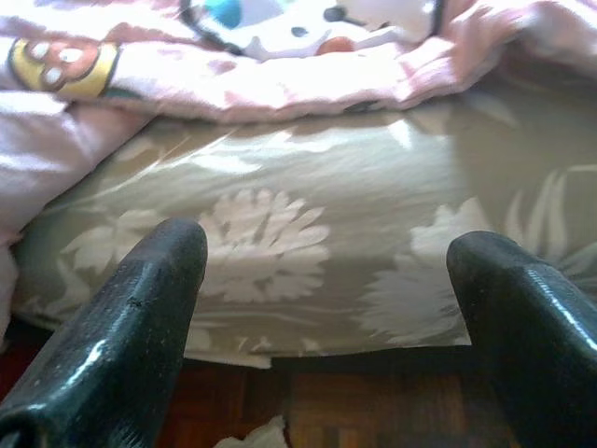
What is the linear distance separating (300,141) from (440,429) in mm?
470

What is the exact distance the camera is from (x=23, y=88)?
0.239 metres

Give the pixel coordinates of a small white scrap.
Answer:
(256,436)

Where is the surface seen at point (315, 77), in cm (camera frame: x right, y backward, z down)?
(1.0, -24.7, -9.7)

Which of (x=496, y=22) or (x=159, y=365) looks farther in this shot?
(x=496, y=22)

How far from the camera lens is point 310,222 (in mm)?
237

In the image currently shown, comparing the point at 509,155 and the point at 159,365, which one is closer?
the point at 159,365

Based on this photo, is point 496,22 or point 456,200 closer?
point 496,22

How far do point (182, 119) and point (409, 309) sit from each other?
0.689 ft

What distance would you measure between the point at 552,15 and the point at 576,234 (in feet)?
0.387

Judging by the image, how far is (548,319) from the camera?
0.205 feet

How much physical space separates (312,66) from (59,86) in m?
0.165

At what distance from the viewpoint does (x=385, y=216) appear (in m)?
0.230

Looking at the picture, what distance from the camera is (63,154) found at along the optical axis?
23.9cm

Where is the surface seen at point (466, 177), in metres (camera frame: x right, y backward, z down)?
(0.099, -0.223, -0.028)

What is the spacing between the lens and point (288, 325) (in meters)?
0.316

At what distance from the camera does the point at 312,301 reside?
0.274m

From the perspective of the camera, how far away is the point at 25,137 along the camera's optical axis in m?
0.231
